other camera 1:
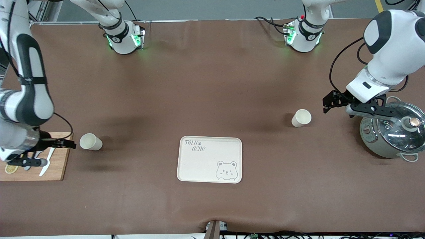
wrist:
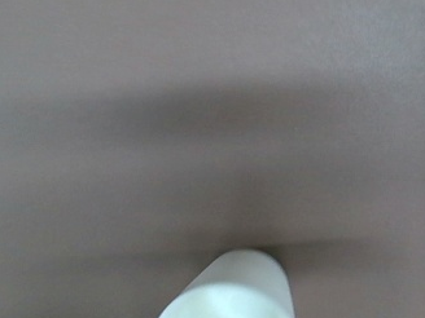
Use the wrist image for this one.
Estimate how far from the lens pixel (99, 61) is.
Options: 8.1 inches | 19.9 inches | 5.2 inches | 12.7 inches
12.7 inches
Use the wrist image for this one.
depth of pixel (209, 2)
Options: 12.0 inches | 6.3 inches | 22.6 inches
12.0 inches
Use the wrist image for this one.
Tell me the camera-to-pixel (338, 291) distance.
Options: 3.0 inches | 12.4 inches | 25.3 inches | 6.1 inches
12.4 inches
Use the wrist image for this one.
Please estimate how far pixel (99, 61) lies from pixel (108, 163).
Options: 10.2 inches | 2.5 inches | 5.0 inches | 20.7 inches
2.5 inches
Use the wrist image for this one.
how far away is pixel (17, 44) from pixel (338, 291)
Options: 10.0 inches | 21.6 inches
10.0 inches
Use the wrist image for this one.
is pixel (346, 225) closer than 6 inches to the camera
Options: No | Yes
No
